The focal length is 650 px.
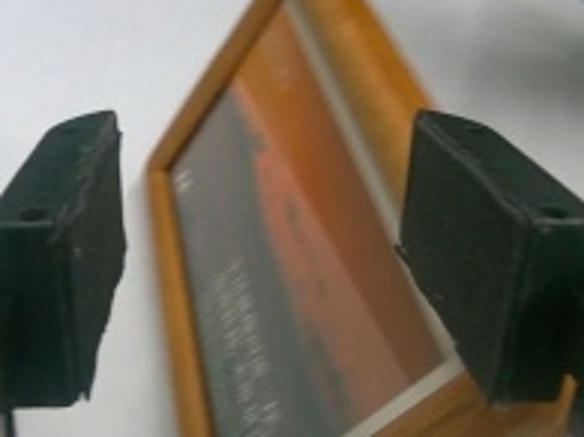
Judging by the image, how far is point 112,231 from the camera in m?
0.10

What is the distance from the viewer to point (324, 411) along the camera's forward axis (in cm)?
16.5

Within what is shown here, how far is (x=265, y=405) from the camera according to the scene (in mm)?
183

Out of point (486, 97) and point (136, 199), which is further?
point (486, 97)

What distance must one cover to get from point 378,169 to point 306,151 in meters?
0.04

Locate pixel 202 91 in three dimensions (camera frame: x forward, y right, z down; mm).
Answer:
(258, -36, -51)

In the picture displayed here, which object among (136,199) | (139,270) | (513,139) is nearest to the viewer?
(139,270)

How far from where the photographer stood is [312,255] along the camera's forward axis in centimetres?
18.6

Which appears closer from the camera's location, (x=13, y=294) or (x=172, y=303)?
(x=13, y=294)

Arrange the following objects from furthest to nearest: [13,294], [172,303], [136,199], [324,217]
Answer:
[136,199] > [172,303] > [324,217] > [13,294]

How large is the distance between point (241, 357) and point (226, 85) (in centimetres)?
10.6

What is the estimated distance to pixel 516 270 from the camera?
0.267 ft

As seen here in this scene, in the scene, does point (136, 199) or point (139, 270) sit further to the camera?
point (136, 199)

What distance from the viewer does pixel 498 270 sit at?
85 mm

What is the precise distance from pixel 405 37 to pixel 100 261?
1.169 feet

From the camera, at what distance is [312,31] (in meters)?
0.21

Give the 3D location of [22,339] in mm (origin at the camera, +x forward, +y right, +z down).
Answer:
(80, -34, 15)

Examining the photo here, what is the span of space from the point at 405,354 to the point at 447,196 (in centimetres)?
5.7

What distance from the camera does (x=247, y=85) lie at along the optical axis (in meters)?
0.24

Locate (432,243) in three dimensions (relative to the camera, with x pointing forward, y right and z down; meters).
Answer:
(0.104, 0.021, 0.004)

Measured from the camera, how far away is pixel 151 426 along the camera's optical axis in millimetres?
214

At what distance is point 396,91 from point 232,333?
0.292ft
